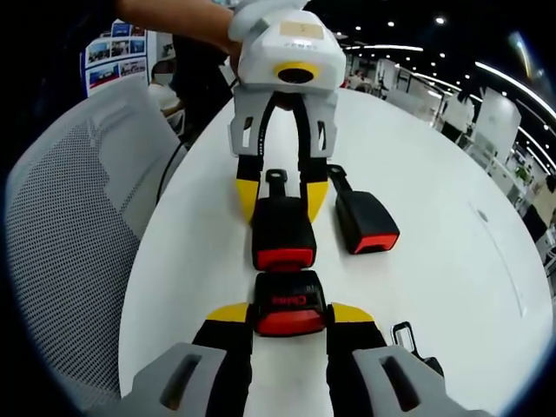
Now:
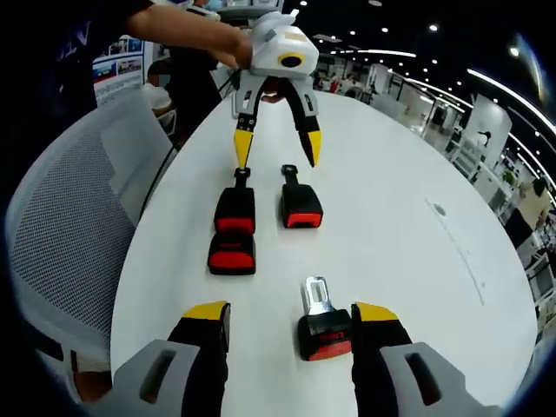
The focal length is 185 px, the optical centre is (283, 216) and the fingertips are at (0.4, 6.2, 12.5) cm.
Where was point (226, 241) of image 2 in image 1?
[279, 290]
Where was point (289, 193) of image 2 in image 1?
[349, 205]
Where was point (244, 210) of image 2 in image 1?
[293, 234]
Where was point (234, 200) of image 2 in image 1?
[276, 220]
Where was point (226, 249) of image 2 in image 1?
[283, 308]
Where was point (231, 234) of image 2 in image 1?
[280, 272]
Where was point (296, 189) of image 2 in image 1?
[355, 199]
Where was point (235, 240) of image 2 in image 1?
[291, 285]
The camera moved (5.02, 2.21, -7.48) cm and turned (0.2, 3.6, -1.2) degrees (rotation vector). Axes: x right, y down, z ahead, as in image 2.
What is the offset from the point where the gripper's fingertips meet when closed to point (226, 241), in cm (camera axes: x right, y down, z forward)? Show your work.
In image 1: (279, 290)
Lens distortion: small
Without the rotation = (279, 290) rotated by (-0.2, -3.6, 1.2) degrees = (266, 291)
Shift in y = 291 - 241 = 50 px
Pixels from centre = 291 - 216 = 75 px
Depth = (focal length * move down - pixels from centre * move ahead) / shift = (185 * 2.21 - 75 * (-7.48)) / 50 = (408.85 - (-561)) / 50 = 969.85 / 50 = 19.4 cm
Right of the camera: about -6.3 cm
Down from the camera: about 2.7 cm
Offset = (right, down, depth) - fingertips = (-6.3, 2.7, 19.4) - (0.4, 6.2, 12.5) = (-6.7, -3.5, 6.9) cm
Would the fingertips close on that exact spot? no
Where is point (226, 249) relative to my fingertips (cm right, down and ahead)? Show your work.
In image 1: (283, 308)
Lens distortion: small
Without the rotation = (283, 308) rotated by (-0.2, -3.6, 1.2) degrees = (269, 309)
Shift in y = 309 - 249 = 60 px
Pixels from centre = 309 - 216 = 93 px
Depth = (focal length * move down - pixels from centre * move ahead) / shift = (185 * 2.21 - 93 * (-7.48)) / 60 = (408.85 - (-695.64)) / 60 = 1104.49 / 60 = 18.4 cm
Right of the camera: about -5.9 cm
Down from the camera: about 3.5 cm
Offset = (right, down, depth) - fingertips = (-5.9, 3.5, 18.4) - (0.4, 6.2, 12.5) = (-6.3, -2.7, 5.9) cm
Would the fingertips close on that exact spot? no
